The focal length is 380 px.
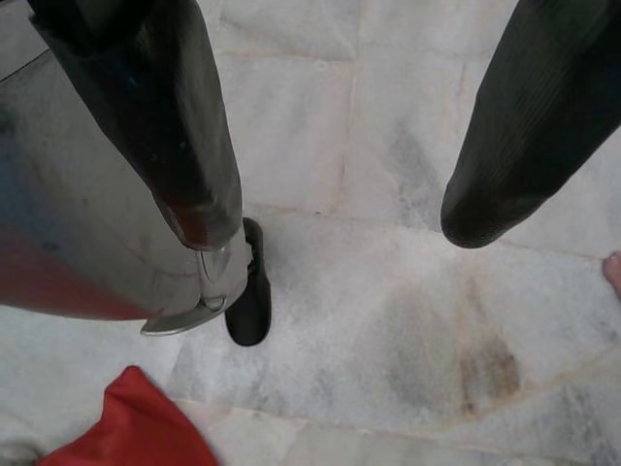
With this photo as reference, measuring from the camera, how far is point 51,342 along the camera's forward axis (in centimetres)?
57.4

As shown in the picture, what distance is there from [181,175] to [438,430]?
626 millimetres

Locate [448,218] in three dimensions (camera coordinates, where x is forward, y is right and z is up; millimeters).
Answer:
(98, 35, 5)

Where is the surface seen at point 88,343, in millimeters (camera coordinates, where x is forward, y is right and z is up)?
(574, -340, -161)

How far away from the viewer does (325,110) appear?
630 mm

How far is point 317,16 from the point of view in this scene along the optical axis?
2.145 feet

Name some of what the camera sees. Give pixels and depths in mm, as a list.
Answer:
- red pillow [137, 427]: 484 mm

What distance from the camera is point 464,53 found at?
0.65 metres

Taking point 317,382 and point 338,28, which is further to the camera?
point 338,28

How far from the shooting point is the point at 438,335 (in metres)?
0.59

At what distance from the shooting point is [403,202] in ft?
2.02

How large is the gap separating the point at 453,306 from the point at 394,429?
0.21 m

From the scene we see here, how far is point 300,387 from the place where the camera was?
574 mm

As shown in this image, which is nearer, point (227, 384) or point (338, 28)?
point (227, 384)

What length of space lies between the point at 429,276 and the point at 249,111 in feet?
1.29

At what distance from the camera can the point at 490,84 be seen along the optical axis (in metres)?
0.08

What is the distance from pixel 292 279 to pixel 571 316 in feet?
1.47
